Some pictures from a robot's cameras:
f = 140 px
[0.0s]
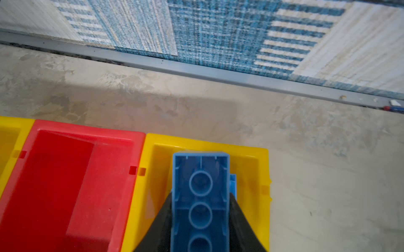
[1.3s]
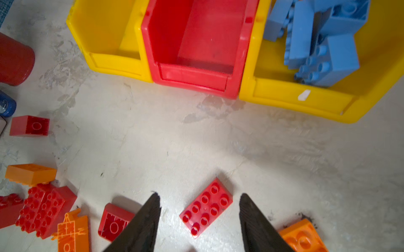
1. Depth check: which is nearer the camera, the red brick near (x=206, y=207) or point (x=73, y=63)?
That's the red brick near (x=206, y=207).
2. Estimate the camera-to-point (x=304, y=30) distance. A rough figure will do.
Somewhere near 16 cm.
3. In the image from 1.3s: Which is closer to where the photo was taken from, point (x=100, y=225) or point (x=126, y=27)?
Point (x=100, y=225).
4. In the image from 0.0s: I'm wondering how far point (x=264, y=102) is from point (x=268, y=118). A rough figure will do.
About 3 cm apart.
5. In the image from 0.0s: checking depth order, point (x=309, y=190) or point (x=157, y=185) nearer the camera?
Point (x=157, y=185) is the nearer one.
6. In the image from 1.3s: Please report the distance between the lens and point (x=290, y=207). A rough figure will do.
Looks like 17 cm.
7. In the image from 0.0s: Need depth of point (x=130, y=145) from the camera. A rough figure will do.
15 cm, roughly.
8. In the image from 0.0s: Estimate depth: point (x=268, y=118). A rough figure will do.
Somewhere near 22 cm.
